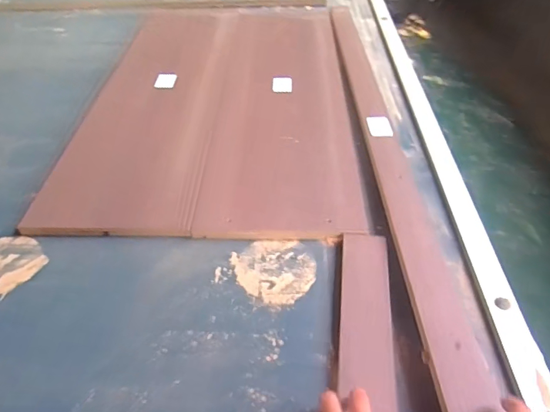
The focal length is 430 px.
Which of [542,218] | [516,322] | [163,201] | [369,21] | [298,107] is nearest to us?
[516,322]

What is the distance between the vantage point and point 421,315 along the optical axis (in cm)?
55.0

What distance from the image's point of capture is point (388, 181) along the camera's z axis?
72.6 cm

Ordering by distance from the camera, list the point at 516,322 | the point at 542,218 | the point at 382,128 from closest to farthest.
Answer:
the point at 516,322
the point at 382,128
the point at 542,218

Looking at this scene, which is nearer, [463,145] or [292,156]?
[292,156]

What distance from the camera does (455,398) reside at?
18.29 inches

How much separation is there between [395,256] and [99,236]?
0.470 m

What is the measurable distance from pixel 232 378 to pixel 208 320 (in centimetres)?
9.0

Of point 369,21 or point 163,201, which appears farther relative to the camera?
point 369,21

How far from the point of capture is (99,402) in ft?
1.679

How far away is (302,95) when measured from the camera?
0.981 meters

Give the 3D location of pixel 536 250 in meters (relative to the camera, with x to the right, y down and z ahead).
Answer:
(1.092, 0.188, 1.821)

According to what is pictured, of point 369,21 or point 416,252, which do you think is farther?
point 369,21

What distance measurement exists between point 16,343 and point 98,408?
0.525 ft

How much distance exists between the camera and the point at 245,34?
1.214m

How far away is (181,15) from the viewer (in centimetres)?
133.1

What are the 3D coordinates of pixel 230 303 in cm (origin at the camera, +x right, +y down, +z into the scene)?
(-6.2, 13.7, 60.7)

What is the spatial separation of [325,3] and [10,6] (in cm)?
105.5

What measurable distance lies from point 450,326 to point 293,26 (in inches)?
38.58

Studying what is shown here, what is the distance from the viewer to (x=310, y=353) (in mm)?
550

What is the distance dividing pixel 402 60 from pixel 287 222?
0.605m

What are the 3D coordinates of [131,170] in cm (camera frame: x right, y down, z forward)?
(-26.4, -6.5, 79.7)

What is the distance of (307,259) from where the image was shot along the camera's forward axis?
0.658 meters
